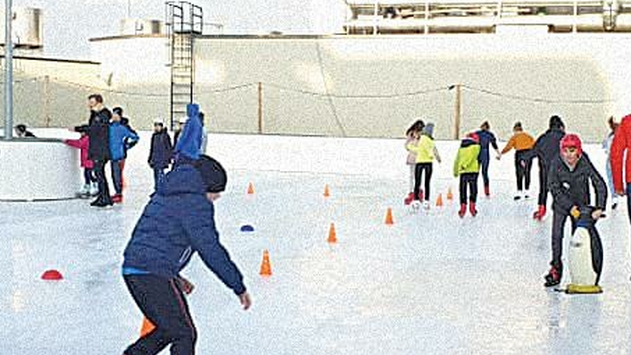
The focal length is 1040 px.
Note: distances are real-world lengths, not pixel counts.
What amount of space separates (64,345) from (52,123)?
112ft

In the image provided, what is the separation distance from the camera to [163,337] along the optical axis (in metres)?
5.02

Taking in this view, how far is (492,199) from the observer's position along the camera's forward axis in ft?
68.9

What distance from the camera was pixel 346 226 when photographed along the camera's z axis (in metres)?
15.2

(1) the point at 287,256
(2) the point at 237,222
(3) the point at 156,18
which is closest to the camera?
(1) the point at 287,256

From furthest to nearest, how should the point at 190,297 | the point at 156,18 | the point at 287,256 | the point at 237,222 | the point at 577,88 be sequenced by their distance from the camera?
the point at 156,18 → the point at 577,88 → the point at 237,222 → the point at 287,256 → the point at 190,297

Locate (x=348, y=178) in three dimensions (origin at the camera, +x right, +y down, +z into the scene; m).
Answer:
(0.88, 0.04, 27.59)

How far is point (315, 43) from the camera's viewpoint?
1389 inches

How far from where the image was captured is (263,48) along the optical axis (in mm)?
35966

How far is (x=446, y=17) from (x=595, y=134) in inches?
279

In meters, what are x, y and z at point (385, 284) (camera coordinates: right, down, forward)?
(0.66, 1.01, 9.81)

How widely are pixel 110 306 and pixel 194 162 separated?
147 inches

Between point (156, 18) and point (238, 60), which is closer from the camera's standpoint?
point (238, 60)

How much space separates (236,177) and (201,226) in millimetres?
22366

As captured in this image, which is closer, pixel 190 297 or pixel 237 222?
pixel 190 297

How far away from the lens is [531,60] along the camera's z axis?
108 ft

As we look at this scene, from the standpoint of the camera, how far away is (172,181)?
487cm

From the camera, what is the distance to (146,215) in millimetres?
4987

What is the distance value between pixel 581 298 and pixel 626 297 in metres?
0.46

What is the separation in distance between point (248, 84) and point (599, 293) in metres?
27.4

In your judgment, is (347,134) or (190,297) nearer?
(190,297)

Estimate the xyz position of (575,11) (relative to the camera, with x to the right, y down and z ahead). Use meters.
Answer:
(8.50, -5.40, 34.29)

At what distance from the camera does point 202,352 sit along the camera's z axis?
6.83m
